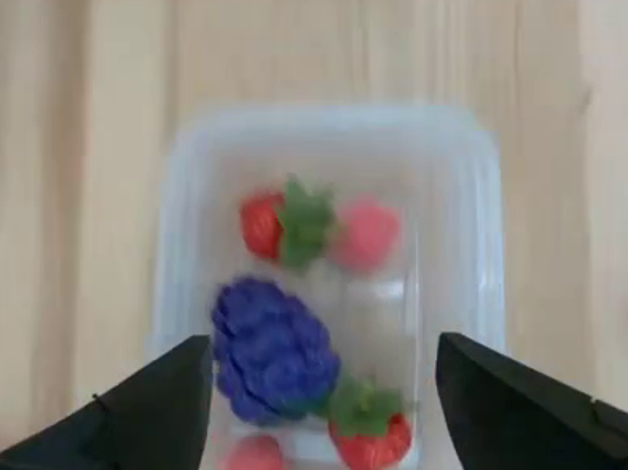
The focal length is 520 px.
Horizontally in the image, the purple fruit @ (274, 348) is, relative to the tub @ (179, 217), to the right.
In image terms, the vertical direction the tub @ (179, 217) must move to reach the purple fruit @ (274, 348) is down.
